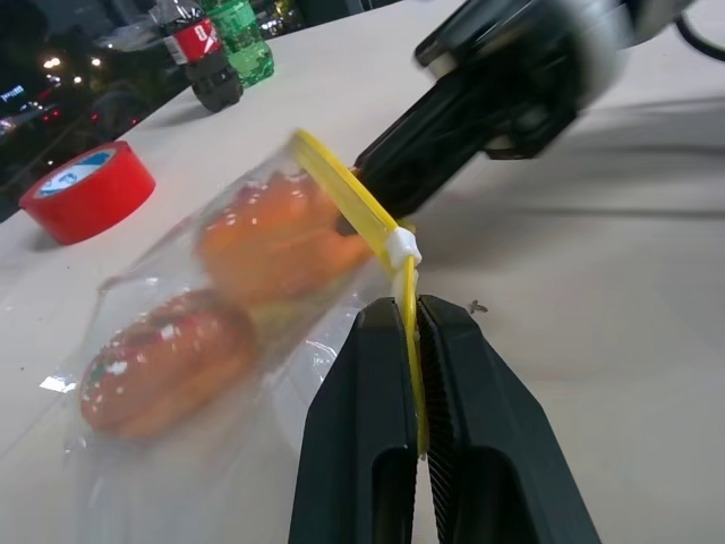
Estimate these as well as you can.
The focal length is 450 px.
Tell me how far into the scene the spot at pixel (349, 214) sits, measured from the camera.
A: 0.067 m
B: 0.137 m
B
Tell me how far into the scene the spot at pixel (662, 24) sits, measured from the camera.
A: 0.394 m
B: 0.157 m
C: 0.249 m
D: 0.099 m
B
Tell me how far into the scene the spot at pixel (92, 248) sits, measured from the camera.
A: 0.610 m
B: 0.381 m
C: 0.238 m
D: 0.148 m
B
Tell me how far into the scene the spot at pixel (44, 323) sits, measured from the camera.
A: 0.303 m
B: 0.648 m
C: 1.385 m
A
Tell me how far into the scene the spot at pixel (381, 313) sits, measured from the camera.
A: 0.085 m
B: 0.161 m
A
Tell me how far into the scene the spot at pixel (420, 339) sits, measured from the camera.
A: 0.087 m
B: 0.059 m
C: 0.189 m
D: 0.128 m
A
